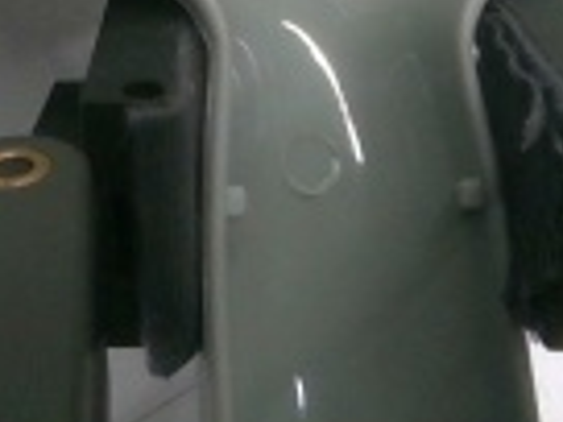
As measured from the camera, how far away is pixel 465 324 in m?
0.09

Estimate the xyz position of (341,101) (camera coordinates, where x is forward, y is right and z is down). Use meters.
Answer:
(0.090, 0.006, -0.011)

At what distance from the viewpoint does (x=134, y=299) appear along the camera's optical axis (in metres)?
0.08

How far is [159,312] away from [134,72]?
2.2cm

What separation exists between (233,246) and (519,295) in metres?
0.03

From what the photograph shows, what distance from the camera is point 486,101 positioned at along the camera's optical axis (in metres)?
0.09

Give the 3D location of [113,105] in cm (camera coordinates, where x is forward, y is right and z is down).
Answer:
(7.5, -1.4, -0.9)

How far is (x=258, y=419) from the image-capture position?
0.08m

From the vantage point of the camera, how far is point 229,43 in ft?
0.30

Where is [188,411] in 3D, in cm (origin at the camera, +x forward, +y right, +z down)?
(13.0, -1.3, 2.8)

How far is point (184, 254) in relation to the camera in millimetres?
80

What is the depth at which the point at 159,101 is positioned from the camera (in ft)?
0.25

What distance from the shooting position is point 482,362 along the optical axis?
84mm

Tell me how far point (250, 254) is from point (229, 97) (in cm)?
1.6

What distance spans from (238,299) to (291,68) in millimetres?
24

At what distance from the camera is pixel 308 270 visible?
8.5 cm
